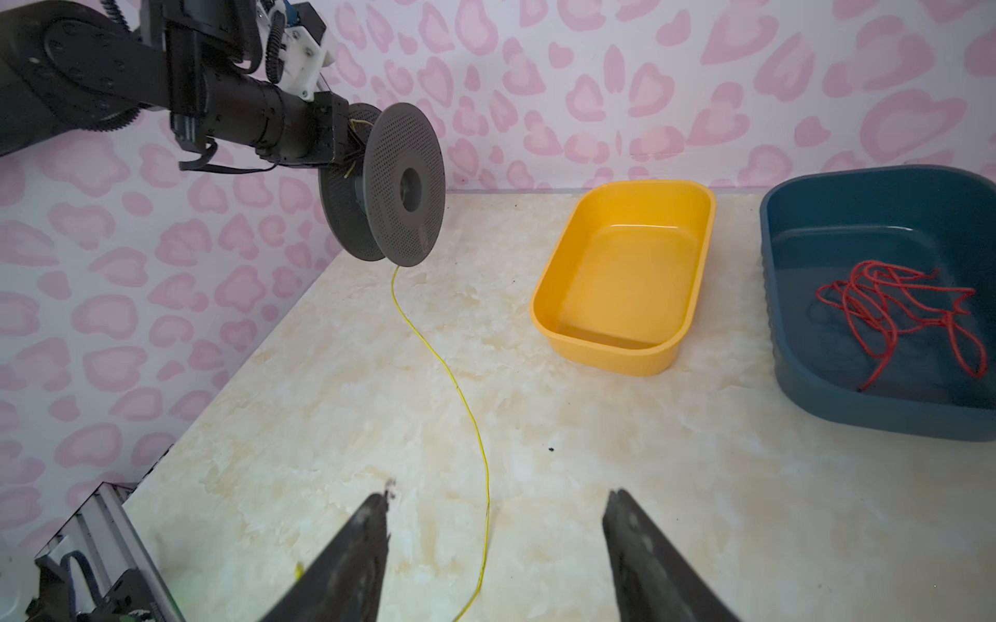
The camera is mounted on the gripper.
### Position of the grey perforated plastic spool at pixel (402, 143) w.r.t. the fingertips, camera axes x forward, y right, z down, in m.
(0.348, -0.116, -0.251)

